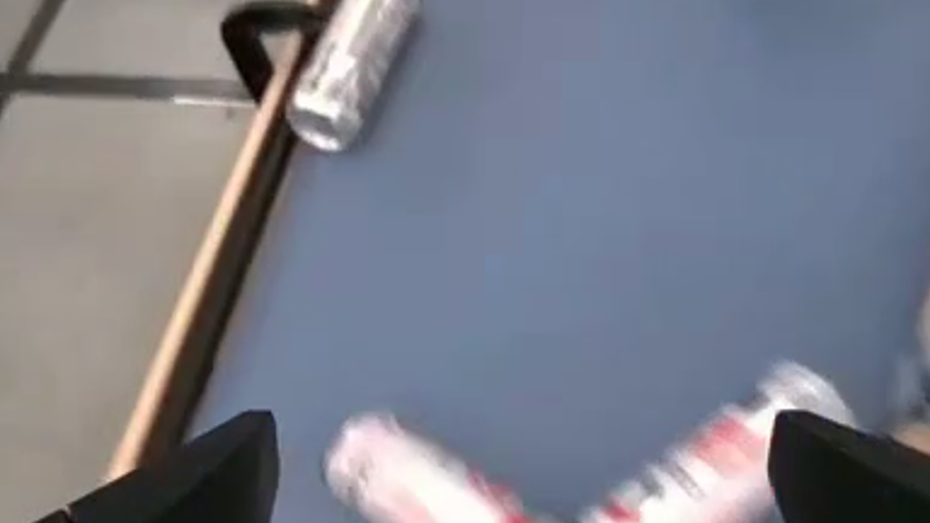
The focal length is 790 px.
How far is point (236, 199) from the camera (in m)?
0.591
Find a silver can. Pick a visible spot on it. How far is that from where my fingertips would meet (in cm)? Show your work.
Where the fingertips would meet: pixel (526, 445), depth ~ 11.0 cm
Silver can: pixel (374, 20), depth ~ 60.3 cm
Ahead = object depth - fingertip depth = 60.3 - 11.0 = 49.3 cm
Right of the fingertips ~ -7.1 cm
Down from the fingertips ~ -24.1 cm
Distance = sqrt(ahead**2 + right**2 + down**2) = sqrt(49.3**2 + (-7.1)**2 + (-24.1)**2) = 55.3 cm
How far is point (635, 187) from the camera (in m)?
0.563
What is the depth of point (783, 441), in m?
0.104
